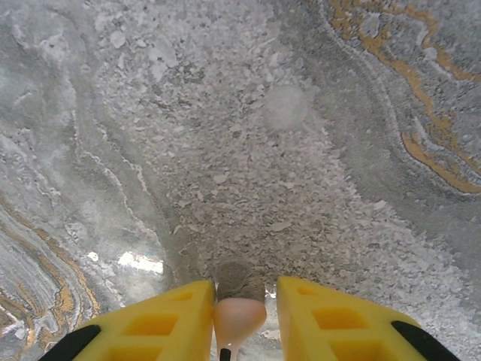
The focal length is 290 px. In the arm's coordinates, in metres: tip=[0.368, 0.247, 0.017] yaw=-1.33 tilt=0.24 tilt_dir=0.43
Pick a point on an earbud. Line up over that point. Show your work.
Earbud: at (239, 317)
Spot straight below the gripper: (245, 291)
Error right in the image ≈ -0.001 m
Error up in the image ≈ -0.004 m
Image right, in the arm's axes = (cos(yaw), sin(yaw)) = (cos(-1.33), sin(-1.33)) = (0.238, -0.971)
Image up, in the arm's axes = (-sin(yaw), cos(yaw)) = (0.971, 0.238)
Move = error right * image right + error up * image up = -0.001 * (0.238, -0.971) + (-0.004) * (0.971, 0.238) = (-0.004, 0.000) m
Goal = tip + move = (0.368, 0.247) + (-0.004, 0.000) = (0.364, 0.247) m
Length of the move = sqrt((-0.004)^2 + 0.000^2) = 0.004 m
Lined up before the move (within 0.02 m)? 0.004 < 0.02, so yes
